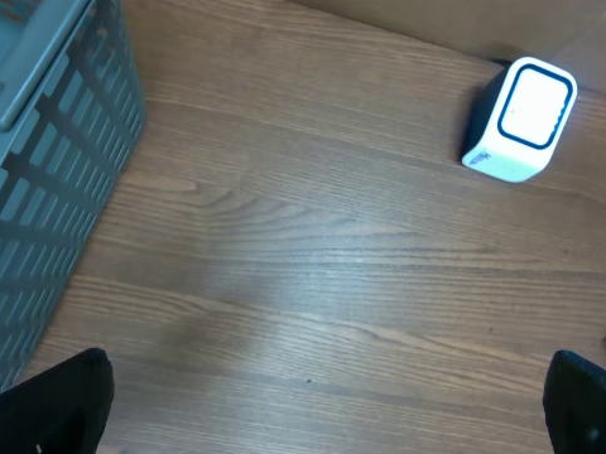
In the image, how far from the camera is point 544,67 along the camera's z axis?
448 mm

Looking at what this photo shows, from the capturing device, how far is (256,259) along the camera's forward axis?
0.468 metres

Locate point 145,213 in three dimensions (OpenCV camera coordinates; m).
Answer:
(-0.172, -0.015, 0.459)

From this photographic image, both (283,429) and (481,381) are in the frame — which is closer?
(283,429)

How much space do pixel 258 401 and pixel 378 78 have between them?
412 millimetres

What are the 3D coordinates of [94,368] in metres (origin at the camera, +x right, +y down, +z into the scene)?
(-0.045, 0.031, 0.091)

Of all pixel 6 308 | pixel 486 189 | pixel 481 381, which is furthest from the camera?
pixel 486 189

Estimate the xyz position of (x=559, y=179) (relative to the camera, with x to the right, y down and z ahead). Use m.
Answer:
(0.348, -0.064, 0.535)

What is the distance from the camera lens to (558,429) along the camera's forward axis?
8.1 cm

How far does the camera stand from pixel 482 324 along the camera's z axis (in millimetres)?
493

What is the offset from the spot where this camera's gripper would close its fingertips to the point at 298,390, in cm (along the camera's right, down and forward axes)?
(-0.8, 14.7, 35.9)

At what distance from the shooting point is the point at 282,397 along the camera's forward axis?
1.479 ft

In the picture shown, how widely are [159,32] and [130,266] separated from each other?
27.6 cm

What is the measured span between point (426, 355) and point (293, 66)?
38.5 centimetres

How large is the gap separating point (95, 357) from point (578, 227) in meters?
0.605

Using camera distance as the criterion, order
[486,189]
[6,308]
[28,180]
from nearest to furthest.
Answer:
[28,180] → [6,308] → [486,189]

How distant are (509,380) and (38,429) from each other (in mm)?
533

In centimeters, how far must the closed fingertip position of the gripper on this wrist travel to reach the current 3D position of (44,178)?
25.2

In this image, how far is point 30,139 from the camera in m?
0.236

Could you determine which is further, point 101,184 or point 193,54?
point 193,54

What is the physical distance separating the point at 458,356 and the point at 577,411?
0.448 metres

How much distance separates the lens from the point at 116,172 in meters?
0.411

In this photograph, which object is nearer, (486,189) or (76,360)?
(76,360)

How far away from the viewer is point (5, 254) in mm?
259

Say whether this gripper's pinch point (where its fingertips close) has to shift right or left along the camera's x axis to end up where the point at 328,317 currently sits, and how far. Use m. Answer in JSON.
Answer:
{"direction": "right", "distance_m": 0.027}

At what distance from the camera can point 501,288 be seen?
0.503m

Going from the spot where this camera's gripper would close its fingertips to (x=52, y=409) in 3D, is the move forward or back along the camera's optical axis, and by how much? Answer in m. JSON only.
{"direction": "back", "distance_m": 0.018}
